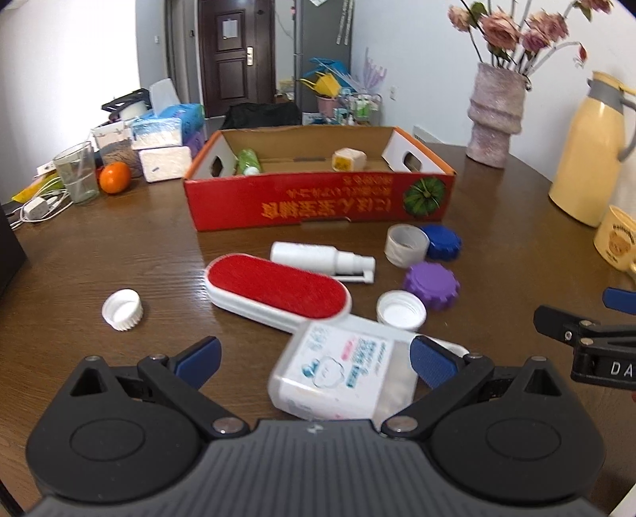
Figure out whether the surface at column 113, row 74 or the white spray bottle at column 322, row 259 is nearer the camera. the white spray bottle at column 322, row 259
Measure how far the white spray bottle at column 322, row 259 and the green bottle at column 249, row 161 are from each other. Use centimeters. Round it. 27 cm
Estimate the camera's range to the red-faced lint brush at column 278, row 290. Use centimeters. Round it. 23 cm
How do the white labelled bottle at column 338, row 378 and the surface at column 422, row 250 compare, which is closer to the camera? the white labelled bottle at column 338, row 378
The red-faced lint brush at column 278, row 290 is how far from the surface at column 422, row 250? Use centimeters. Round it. 15 cm
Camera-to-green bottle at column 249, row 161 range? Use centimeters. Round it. 45 cm
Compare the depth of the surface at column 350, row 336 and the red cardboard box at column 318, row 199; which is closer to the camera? the surface at column 350, row 336
